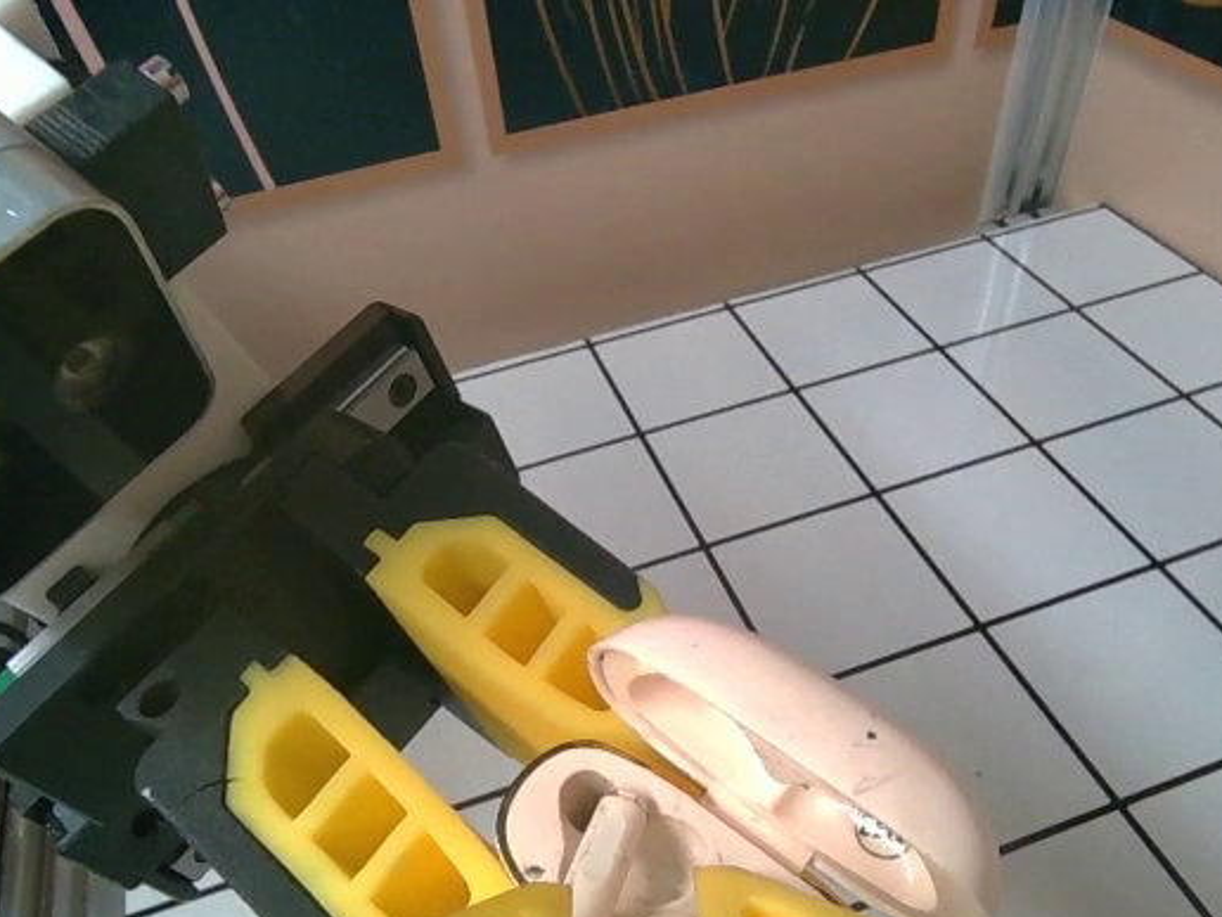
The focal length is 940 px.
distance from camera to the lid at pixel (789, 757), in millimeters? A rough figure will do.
99
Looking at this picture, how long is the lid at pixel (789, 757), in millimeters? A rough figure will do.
49
